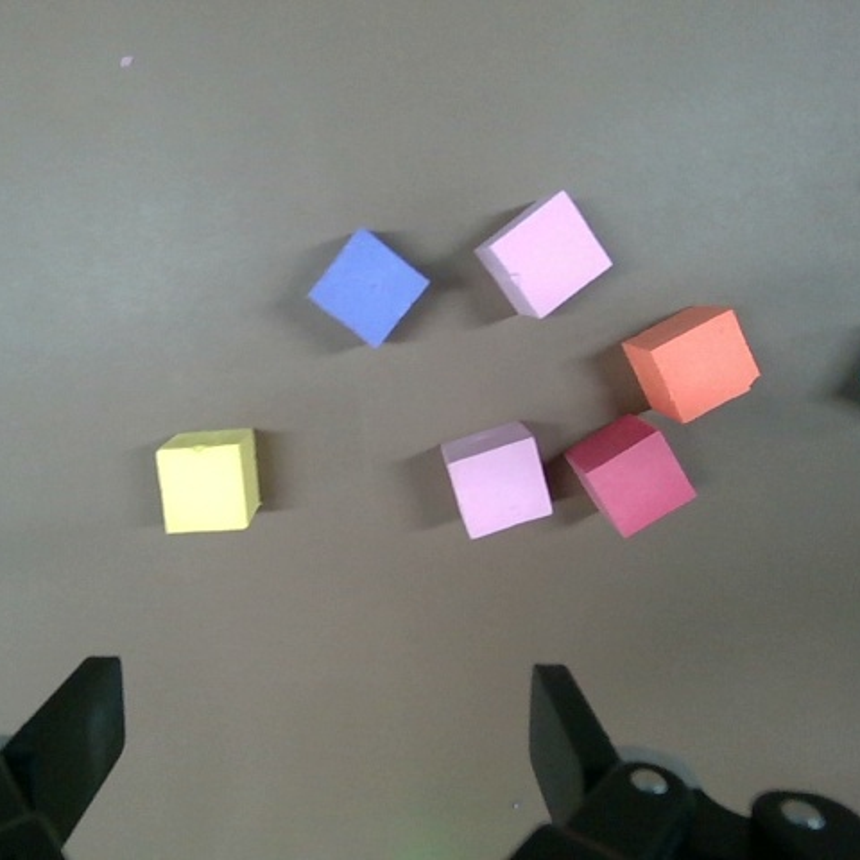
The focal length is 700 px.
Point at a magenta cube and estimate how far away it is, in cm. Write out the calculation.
Location: (626, 464)
Edge pixels: (604, 429), (657, 518)
Size in the image = √((657 − 604)² + (518 − 429)²) = 104 px
Physical size ≈ 7.7 cm
Distance = focal length × physical size ÷ size in the image = 700 × 7.7 ÷ 104 = 51.8 cm
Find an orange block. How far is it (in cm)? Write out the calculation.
Location: (694, 362)
Edge pixels: (643, 388), (741, 337)
Size in the image = √((741 − 643)² + (388 − 337)²) = 110 px
Physical size ≈ 7.4 cm
Distance = focal length × physical size ÷ size in the image = 700 × 7.4 ÷ 110 = 47.1 cm
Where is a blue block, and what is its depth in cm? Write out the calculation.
Location: (368, 287)
Edge pixels: (341, 322), (394, 254)
Size in the image = √((394 − 341)² + (322 − 254)²) = 86 px
Physical size ≈ 5.7 cm
Distance = focal length × physical size ÷ size in the image = 700 × 5.7 ÷ 86 = 46.4 cm
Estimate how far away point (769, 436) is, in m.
0.550
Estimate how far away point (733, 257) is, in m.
0.520
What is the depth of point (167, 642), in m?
0.585
